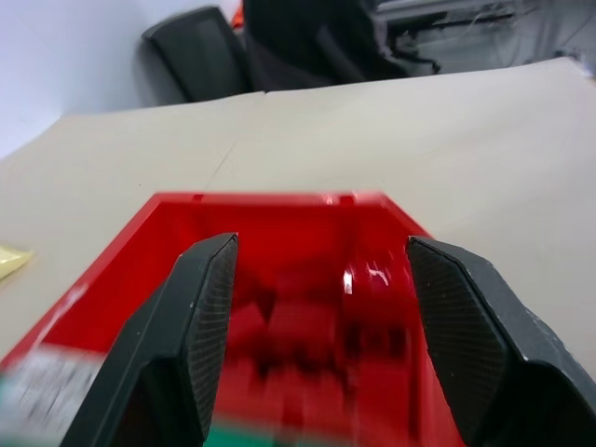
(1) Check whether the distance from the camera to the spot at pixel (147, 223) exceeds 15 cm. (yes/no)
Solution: Yes.
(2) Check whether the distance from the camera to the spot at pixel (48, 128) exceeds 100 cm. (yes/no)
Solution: No.
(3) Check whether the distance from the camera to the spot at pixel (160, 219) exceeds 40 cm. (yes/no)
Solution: No.
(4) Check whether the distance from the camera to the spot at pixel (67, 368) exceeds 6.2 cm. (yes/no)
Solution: Yes.
